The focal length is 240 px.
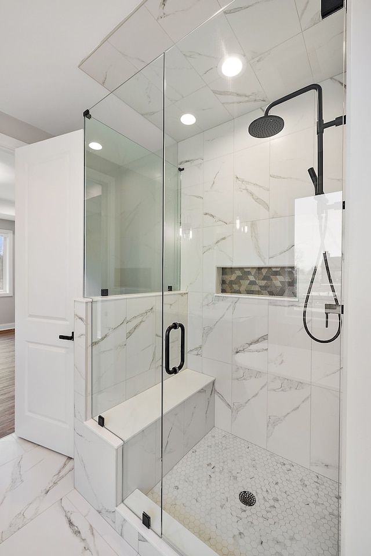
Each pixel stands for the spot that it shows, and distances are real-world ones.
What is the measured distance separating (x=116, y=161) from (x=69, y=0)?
76 cm

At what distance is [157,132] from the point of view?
4.78 ft

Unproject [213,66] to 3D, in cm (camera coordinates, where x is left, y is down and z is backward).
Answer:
(-14, -104, -120)

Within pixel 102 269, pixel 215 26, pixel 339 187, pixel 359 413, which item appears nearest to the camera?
pixel 359 413

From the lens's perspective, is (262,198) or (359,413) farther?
(262,198)

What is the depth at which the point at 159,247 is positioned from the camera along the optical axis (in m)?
1.43

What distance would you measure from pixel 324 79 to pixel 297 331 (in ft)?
3.59

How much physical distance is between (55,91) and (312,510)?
2.74 metres

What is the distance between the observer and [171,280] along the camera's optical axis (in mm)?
1395

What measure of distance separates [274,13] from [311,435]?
191cm

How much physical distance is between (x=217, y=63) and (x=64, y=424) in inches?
94.6

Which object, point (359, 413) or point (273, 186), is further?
point (273, 186)

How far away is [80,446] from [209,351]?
985 mm

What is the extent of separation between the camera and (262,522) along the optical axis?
1.03m

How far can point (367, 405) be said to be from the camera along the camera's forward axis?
571 millimetres

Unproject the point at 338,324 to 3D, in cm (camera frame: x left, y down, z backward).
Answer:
(-64, 19, -101)

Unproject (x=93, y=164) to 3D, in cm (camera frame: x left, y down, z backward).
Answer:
(64, -79, -171)

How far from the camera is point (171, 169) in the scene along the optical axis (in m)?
1.40

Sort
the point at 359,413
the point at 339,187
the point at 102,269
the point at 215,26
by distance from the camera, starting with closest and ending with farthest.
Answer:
the point at 359,413, the point at 339,187, the point at 215,26, the point at 102,269

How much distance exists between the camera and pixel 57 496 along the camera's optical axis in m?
1.45

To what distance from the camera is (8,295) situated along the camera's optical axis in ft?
18.6

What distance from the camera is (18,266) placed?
6.40ft

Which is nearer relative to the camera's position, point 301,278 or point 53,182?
point 301,278
